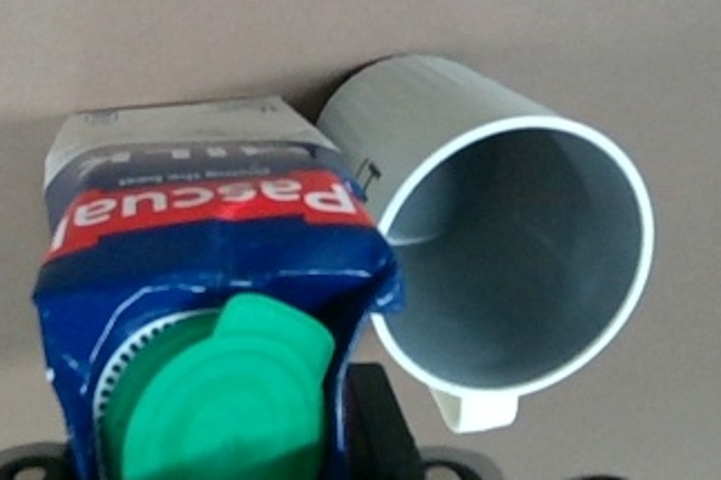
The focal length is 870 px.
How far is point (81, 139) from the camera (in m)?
0.263
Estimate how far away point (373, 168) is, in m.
0.239
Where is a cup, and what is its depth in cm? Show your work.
Position in the image: (512, 251)
Endpoints: (365, 70), (591, 361)
Size in the image = sqrt((591 - 365)**2 + (361 - 70)**2) = 368 px
Actual size ~ 11.7 cm
Depth = focal length * actual size / size in the image = 870 * 11.7 / 368 = 27.7 cm
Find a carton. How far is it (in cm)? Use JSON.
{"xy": [208, 264], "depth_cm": 12.1}
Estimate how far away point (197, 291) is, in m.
0.118
